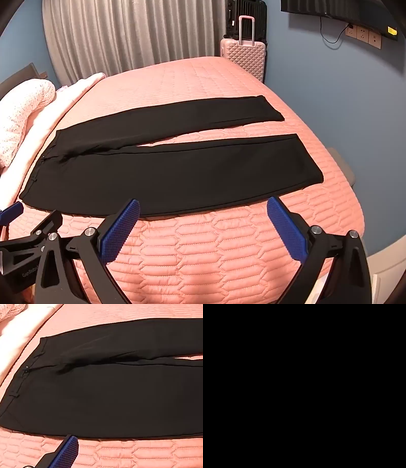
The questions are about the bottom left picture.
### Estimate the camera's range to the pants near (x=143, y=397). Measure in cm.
Roughly 31.0 centimeters.

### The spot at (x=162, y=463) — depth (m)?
The camera is 0.225 meters from the spot at (x=162, y=463).

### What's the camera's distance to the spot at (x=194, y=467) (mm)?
Roughly 202 millimeters from the viewpoint.

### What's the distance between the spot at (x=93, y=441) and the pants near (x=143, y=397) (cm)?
That's roughly 12.8 centimeters.

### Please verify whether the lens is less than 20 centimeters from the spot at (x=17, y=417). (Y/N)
N

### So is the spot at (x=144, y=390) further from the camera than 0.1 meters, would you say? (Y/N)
Y

